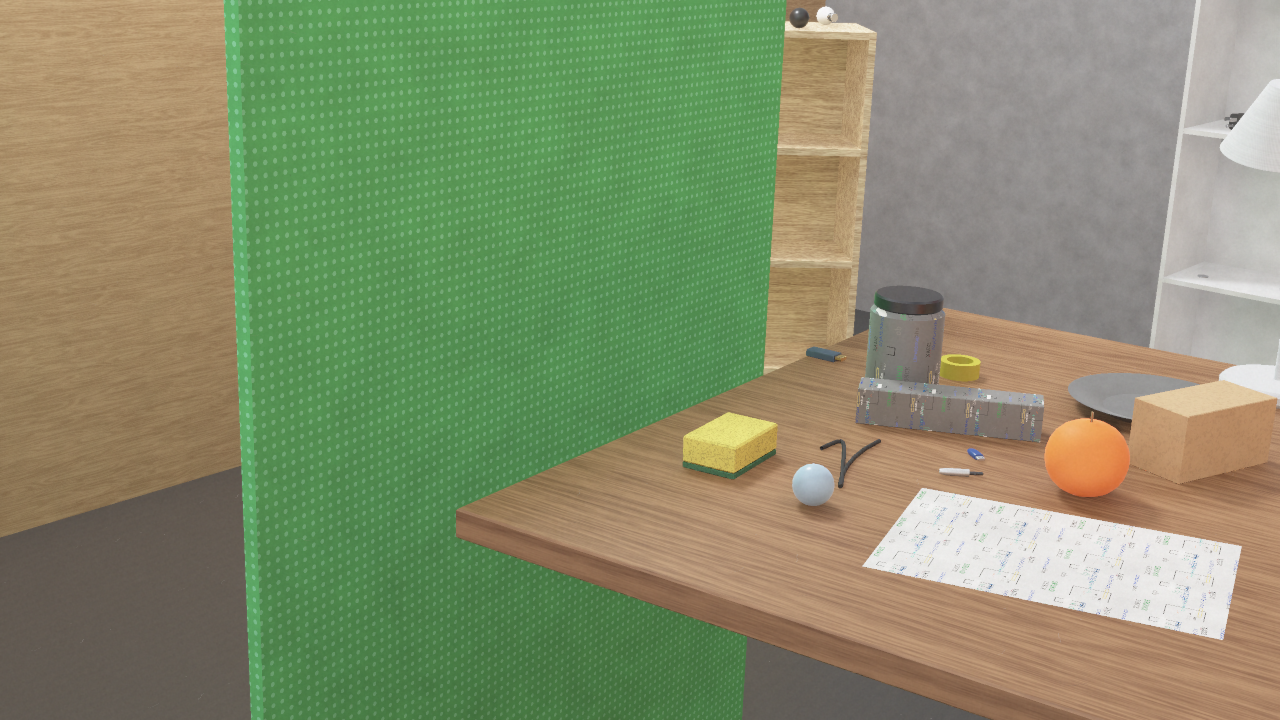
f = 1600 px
Quick one: depth of the box at (1201, 431)? Report lengths in cm. Round it.
Answer:
160
what depth is the spot at pixel (719, 598) at
Report lengths in cm. Round it.
Answer:
132
Order the jar at (906, 335) and the spot at pixel (71, 401) by distance to the camera: which is closest?
Answer:
jar at (906, 335)
Going by depth from the camera, is the spot at pixel (1256, 459) the nearer one relative to the spot at pixel (1060, 587)? True or false?
Answer:
false
If I drew a straight line from the spot at pixel (925, 302) to the box at (1201, 431), how long would it be? Report lengths in cm. Round it.
Answer:
32
Is the gap between the camera and the spot at pixel (925, 302) smaller than 100 cm? True or false?
Answer:
false
Seen from the camera, which is farther off, the spot at pixel (1240, 138) or the spot at pixel (1034, 92)?
Answer:
spot at pixel (1034, 92)
Distance from the jar at (906, 335) to the spot at pixel (1034, 92)? Report lengths in cm. Round it.
Answer:
351
